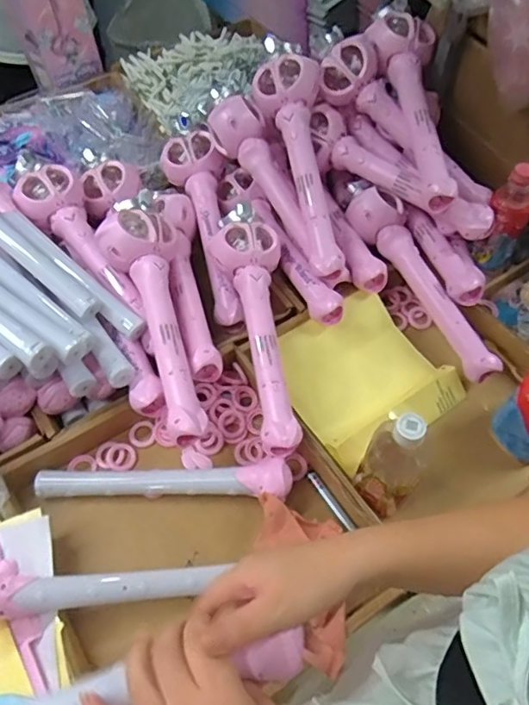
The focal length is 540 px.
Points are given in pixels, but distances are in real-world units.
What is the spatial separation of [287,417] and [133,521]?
22.6 centimetres

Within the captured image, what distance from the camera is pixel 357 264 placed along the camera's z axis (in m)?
0.80

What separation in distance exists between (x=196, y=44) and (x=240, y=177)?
39.5 centimetres

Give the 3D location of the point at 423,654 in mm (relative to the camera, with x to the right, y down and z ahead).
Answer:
(99, 187, 337)

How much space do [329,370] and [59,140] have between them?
0.64 metres

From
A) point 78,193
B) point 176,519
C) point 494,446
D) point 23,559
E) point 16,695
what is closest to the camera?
point 16,695

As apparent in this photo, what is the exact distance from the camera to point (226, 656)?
13.13 inches

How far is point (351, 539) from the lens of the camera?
0.38 m

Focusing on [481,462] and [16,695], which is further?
[481,462]

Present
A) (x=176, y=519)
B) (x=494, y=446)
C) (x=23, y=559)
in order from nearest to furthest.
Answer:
(x=23, y=559)
(x=176, y=519)
(x=494, y=446)

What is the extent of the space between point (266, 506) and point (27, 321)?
1.155 feet

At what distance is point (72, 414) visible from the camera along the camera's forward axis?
71.6cm

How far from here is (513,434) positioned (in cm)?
69.2

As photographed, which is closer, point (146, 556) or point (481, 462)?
point (146, 556)

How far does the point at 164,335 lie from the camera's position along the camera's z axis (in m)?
0.68

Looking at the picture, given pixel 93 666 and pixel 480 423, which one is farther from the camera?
pixel 480 423

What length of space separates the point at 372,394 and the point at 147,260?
36.2cm

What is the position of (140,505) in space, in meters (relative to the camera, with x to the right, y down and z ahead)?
(-0.153, 0.190, 0.674)

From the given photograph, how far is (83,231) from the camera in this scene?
773mm

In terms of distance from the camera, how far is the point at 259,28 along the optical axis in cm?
118.1

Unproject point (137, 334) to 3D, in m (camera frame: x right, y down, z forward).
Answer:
(-0.167, -0.023, 0.714)

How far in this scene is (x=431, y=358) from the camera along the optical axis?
799 mm

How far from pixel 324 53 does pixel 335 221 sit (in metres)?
0.25
